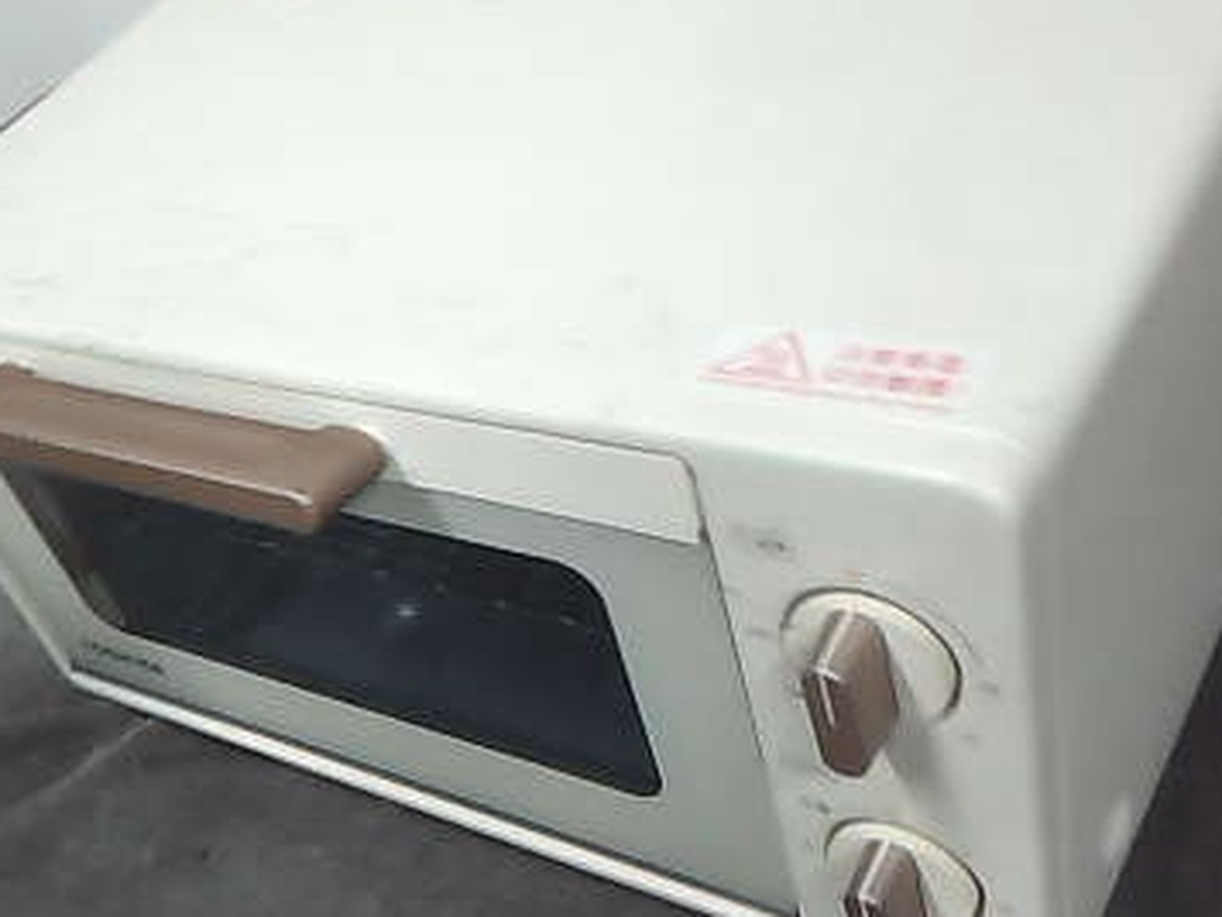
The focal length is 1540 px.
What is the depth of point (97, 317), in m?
0.390
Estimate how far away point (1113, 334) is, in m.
0.279
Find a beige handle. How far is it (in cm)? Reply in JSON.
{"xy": [290, 479], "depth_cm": 34.3}
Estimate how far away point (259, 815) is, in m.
0.540
